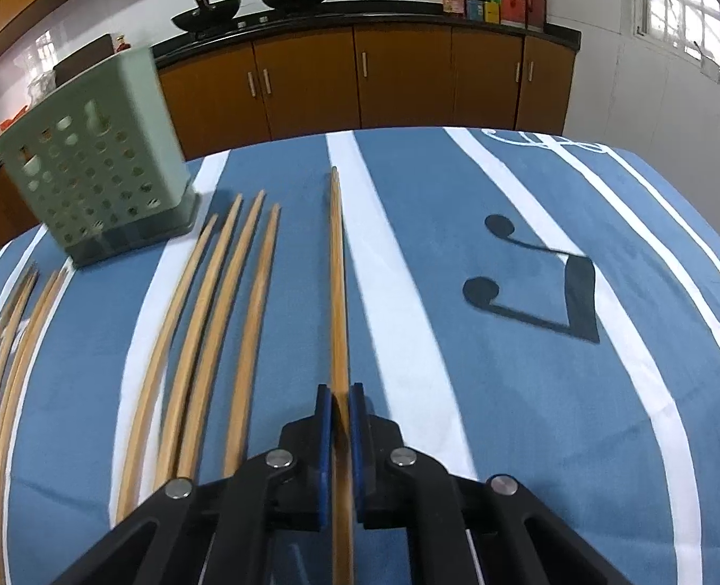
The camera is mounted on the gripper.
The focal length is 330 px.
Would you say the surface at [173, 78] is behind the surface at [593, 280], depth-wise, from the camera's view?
Yes

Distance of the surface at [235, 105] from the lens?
Around 108.0 centimeters

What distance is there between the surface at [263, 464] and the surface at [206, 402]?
Around 7.6 centimeters

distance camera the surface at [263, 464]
Around 6.9 centimeters

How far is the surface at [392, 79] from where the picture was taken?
Around 114.8 centimeters

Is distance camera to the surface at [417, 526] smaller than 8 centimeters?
Yes

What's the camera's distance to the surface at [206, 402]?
Around 12.9 centimeters

